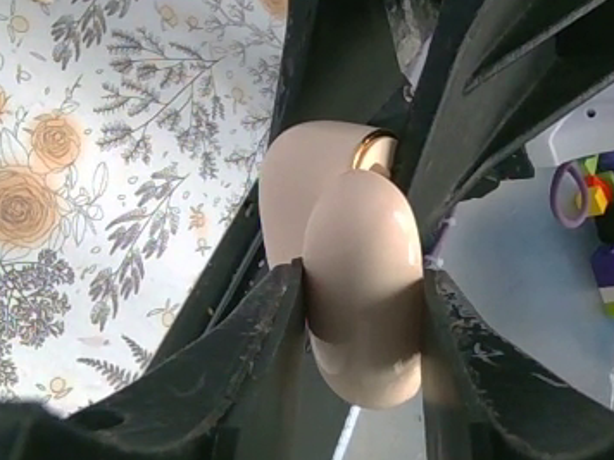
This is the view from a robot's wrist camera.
- quick q: the gold hinge at (x=375, y=152) farther from cam than the charging case at (x=368, y=242)? Write 1 for yes and 0 for no.
= 1
- What's the camera depth reading for the spot at (x=223, y=73), in cm?
= 49.6
- The charging case at (x=368, y=242) and the gold hinge at (x=375, y=152): distance, in cm?
= 2.8
- Could you estimate how far the spot at (x=42, y=157) is from the camera, in cm?
= 39.6
- How far back from the lens is the spot at (x=178, y=73), in cm?
= 46.9
- I want to know how far the spot at (x=597, y=45) is from the camera. Give it in cm.
= 17.6
